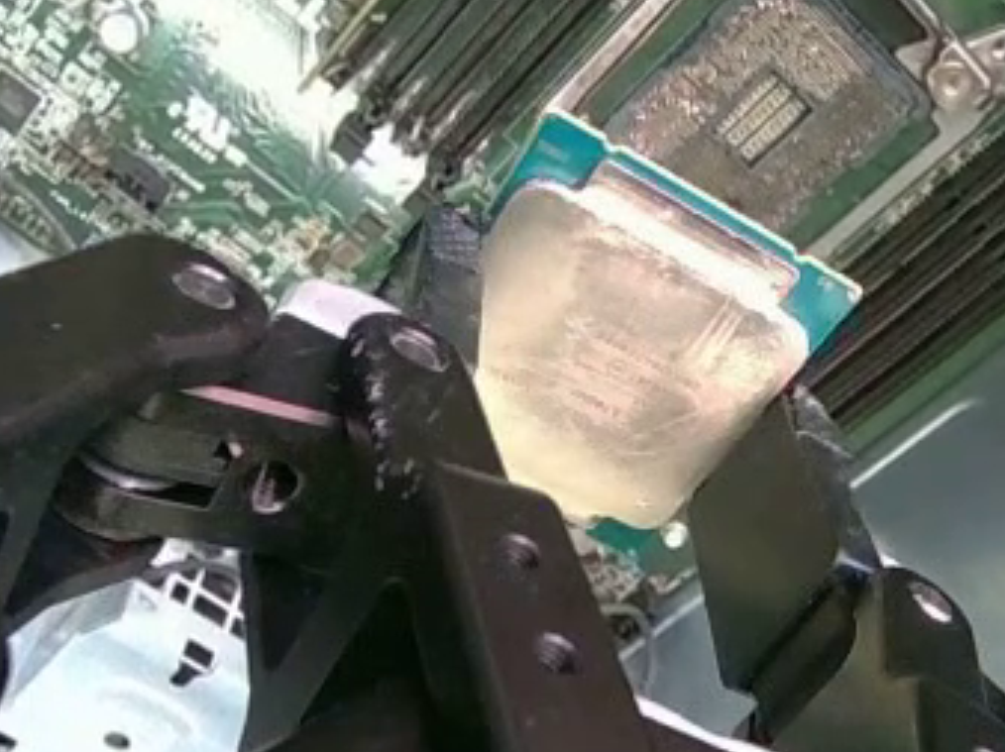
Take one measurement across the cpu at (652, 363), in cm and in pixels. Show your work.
Actual size ≈ 4.0 cm
Endpoints: (479, 261), (748, 419)
Size in the image = √((748 - 479)² + (419 - 261)²) = 312 px
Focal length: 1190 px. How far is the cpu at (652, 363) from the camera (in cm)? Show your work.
Distance = focal length · actual size / size in the image = 1190 · 4.0 / 312 = 15.3 cm
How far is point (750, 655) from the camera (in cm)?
13.2
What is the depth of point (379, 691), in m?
0.080
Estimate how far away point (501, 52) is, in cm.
26.0
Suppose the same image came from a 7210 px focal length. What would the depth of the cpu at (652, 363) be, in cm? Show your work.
Distance = focal length · actual size / size in the image = 7210 · 4.0 / 312 = 92.4 cm
